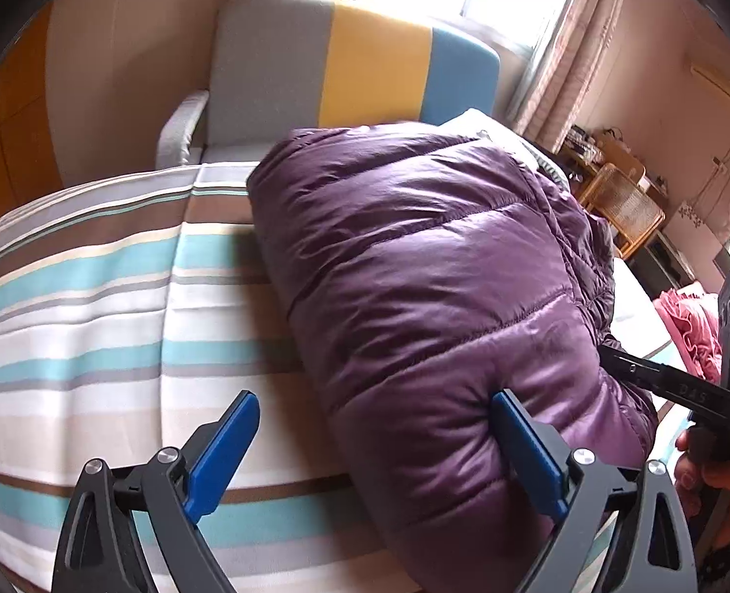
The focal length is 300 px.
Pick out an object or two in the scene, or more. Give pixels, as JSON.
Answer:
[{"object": "wicker chair", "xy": [623, 206]}, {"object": "striped bed", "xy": [105, 304]}]

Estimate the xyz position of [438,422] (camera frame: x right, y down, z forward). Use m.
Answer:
(0.026, 0.045, 0.100)

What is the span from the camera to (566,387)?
4.27 inches

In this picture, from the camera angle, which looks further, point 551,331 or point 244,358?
point 244,358

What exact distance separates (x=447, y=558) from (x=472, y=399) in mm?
67

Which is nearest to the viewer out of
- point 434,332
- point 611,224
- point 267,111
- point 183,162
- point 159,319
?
point 434,332

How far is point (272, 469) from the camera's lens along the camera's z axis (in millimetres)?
134

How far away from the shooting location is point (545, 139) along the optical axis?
1.27m

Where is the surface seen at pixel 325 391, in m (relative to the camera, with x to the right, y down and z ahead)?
(-0.018, 0.043, 0.131)

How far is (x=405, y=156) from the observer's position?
16.7 centimetres

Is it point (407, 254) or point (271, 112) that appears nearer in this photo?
point (407, 254)

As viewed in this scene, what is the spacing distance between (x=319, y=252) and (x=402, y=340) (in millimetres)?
61

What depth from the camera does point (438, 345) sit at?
0.366 ft

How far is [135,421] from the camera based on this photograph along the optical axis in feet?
0.40

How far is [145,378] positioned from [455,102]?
127.7 centimetres

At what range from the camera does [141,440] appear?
0.12 m

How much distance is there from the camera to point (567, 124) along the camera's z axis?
1144 millimetres
